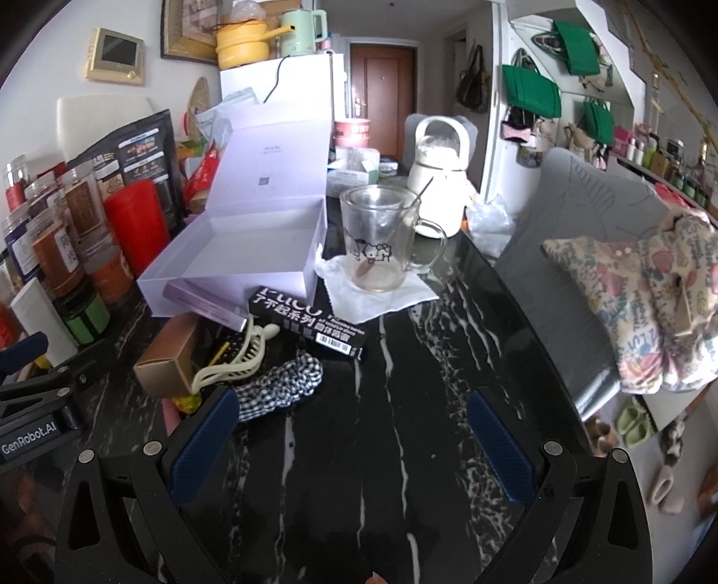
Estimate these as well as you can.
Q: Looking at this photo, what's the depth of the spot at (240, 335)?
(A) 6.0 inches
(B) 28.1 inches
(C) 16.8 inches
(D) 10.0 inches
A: (D) 10.0 inches
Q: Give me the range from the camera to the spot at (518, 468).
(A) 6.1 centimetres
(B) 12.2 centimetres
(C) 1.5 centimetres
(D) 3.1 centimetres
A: (A) 6.1 centimetres
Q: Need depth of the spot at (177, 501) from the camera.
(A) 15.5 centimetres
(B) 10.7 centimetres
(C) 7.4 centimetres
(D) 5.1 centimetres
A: (D) 5.1 centimetres
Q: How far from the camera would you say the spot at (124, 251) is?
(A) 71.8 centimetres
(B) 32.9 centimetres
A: (B) 32.9 centimetres
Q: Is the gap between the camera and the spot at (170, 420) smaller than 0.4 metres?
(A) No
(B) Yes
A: (B) Yes
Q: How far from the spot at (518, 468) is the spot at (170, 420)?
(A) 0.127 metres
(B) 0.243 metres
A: (B) 0.243 metres
